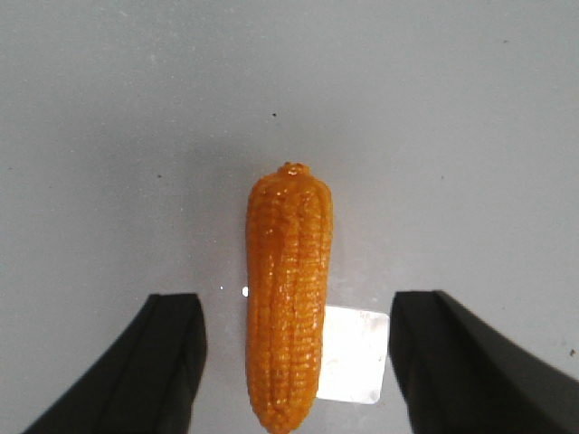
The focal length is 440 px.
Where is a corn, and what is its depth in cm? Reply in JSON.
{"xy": [288, 230], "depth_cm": 20.6}
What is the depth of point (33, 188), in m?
0.246
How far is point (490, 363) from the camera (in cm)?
7.9
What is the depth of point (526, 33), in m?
0.251
